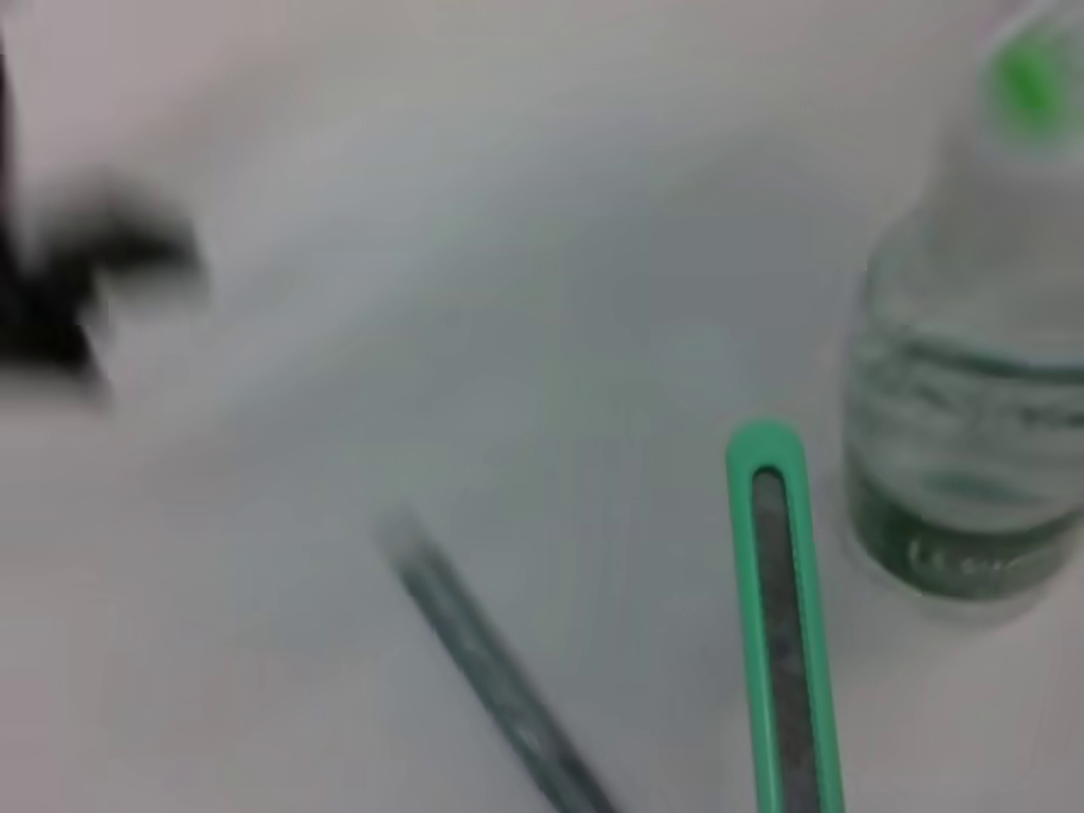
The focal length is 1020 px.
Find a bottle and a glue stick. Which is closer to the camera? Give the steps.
Bottle: pixel (974, 425), depth ≈ 19.2 cm
Glue stick: pixel (493, 680), depth ≈ 31.8 cm
Compare the depths: 19.2 < 31.8
Closer to the camera: bottle
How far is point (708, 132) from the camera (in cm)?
38.6
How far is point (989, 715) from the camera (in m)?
0.280
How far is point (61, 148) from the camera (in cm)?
48.1
